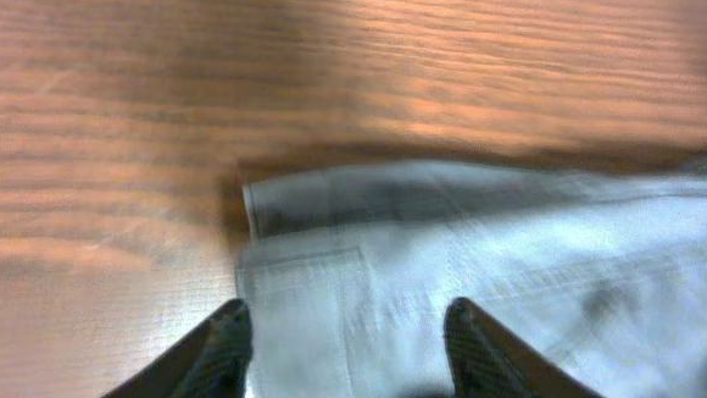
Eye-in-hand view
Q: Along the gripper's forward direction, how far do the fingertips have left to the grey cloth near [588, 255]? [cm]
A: About 13 cm along the axis.
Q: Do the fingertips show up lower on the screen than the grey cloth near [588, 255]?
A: Yes.
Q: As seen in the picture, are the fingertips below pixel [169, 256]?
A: Yes.
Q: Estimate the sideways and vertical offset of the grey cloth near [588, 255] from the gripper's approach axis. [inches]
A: The gripper should go 6 in right and 3 in down.
